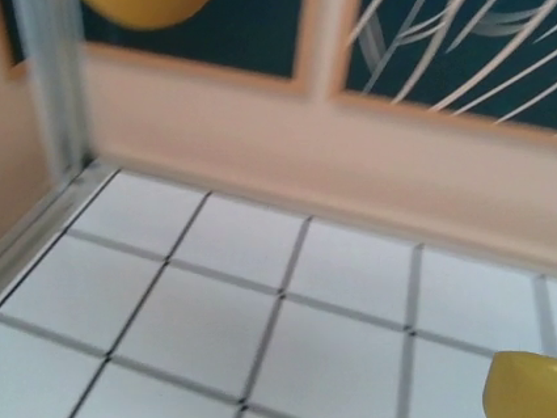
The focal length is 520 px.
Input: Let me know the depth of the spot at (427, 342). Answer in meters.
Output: That's 0.40m.
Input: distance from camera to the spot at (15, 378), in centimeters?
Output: It's 33cm away.
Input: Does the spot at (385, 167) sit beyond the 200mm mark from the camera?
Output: yes
